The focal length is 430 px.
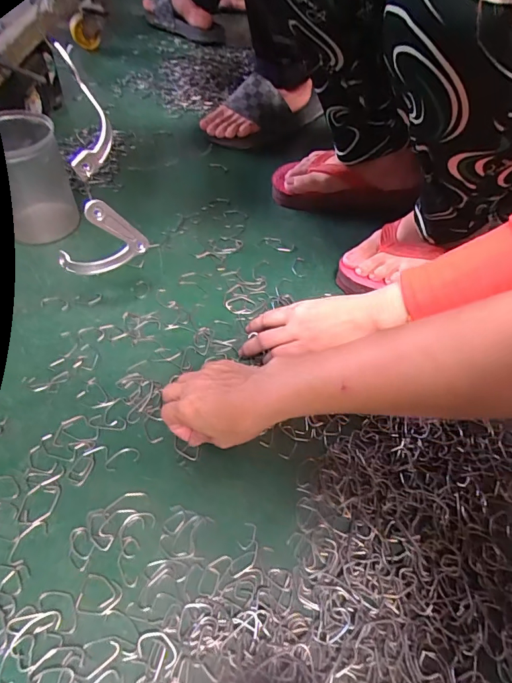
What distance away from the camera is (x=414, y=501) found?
0.38 meters

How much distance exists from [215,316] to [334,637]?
0.34 metres

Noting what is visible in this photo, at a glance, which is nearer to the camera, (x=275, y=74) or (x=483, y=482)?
(x=483, y=482)

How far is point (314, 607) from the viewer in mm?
335

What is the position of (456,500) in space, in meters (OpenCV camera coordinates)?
(0.179, 0.141, 0.384)

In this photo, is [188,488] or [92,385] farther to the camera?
[92,385]

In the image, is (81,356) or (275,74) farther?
(275,74)

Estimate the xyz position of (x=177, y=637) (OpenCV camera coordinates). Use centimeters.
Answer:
(-5.8, 21.8, 31.9)

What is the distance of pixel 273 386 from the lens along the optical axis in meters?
0.33

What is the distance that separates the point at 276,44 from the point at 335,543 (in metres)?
0.71

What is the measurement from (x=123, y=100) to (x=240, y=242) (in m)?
0.46

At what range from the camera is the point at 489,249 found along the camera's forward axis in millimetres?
358

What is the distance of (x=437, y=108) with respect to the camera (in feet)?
1.08

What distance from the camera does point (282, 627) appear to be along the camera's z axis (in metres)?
0.32

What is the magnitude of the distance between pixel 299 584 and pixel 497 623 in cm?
15.1

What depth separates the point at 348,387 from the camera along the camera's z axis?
0.969 ft

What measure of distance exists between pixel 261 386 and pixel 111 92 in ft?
2.53

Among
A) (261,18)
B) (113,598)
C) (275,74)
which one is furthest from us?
(275,74)

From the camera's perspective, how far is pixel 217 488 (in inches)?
15.42

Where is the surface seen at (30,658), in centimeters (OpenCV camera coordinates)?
(-16.1, 22.5, 30.7)

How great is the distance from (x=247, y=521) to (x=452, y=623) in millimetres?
173

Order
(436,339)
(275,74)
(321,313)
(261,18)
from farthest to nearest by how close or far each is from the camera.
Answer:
(275,74)
(261,18)
(321,313)
(436,339)

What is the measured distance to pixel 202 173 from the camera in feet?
2.31
